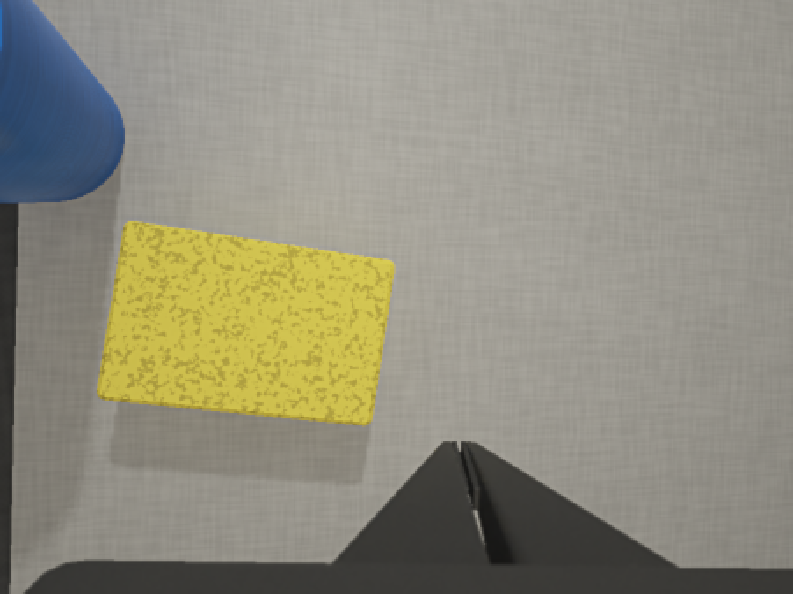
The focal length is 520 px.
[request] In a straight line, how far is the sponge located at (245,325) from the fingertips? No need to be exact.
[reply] Approximately 10 cm.
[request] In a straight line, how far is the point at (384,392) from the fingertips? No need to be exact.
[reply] Approximately 10 cm.
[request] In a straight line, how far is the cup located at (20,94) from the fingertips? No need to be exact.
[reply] Approximately 15 cm.
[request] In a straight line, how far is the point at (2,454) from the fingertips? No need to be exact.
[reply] Approximately 20 cm.
